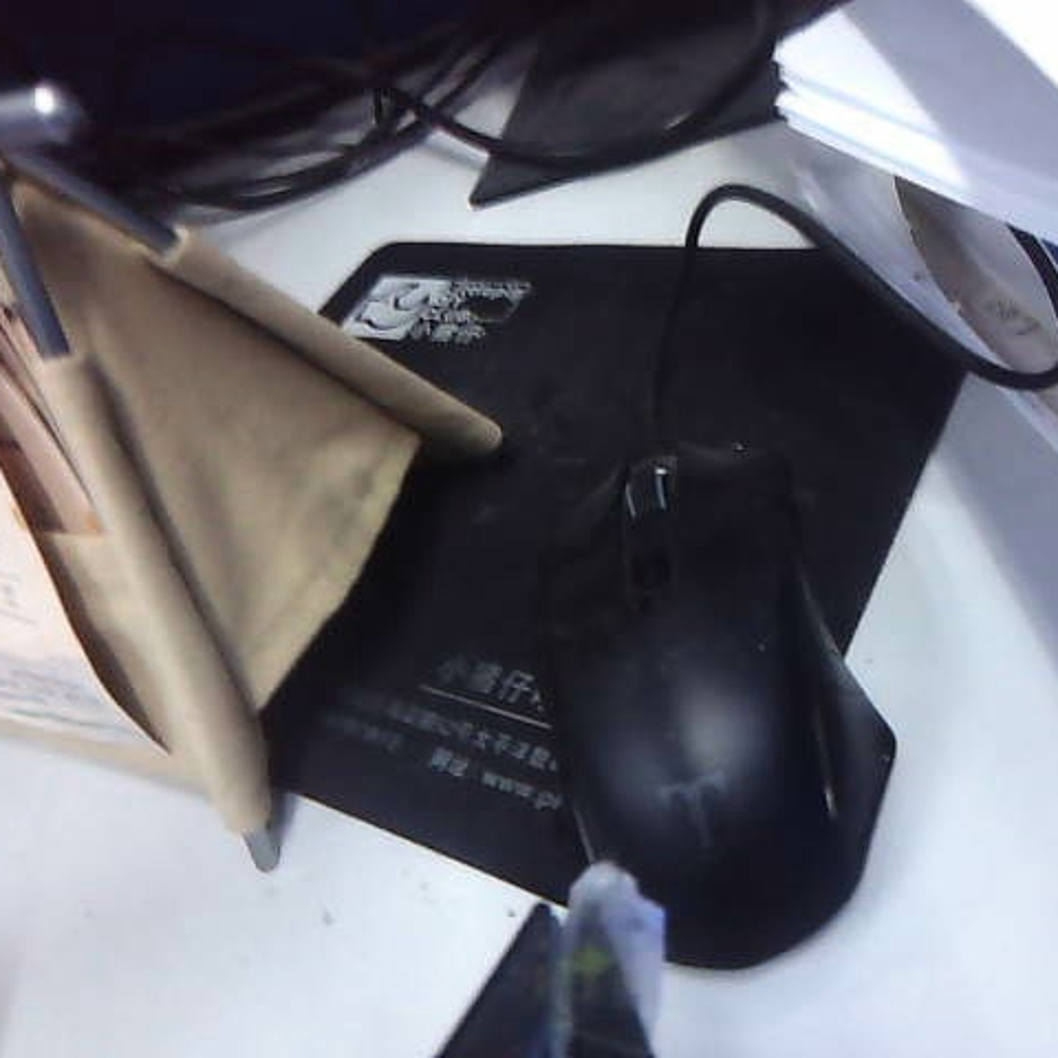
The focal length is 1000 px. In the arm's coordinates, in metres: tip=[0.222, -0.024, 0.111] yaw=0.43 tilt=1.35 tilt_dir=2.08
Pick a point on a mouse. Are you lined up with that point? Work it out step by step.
Mouse: pixel (699, 686)
Going straight down, the gripper lands: below the picture
Offset right in the picture ≈ -0.003 m
Offset up in the picture ≈ 0.065 m
Picture right, in the arm's axes = (cos(yaw), sin(yaw)) = (cos(0.43), sin(0.43)) = (0.909, 0.417)
Picture up, in the arm's axes = (-sin(yaw), cos(yaw)) = (-0.417, 0.909)
Move = offset right × picture right + offset up × picture up = -0.003 × (0.909, 0.417) + 0.065 × (-0.417, 0.909) = (-0.030, 0.058) m
Target = tip + move = (0.222, -0.024) + (-0.030, 0.058) = (0.192, 0.034) m
Length of the move = √((-0.030)² + 0.058²) = 0.065 m
Lined up (within 0.02 m)? 0.065 ≥ 0.02, so no
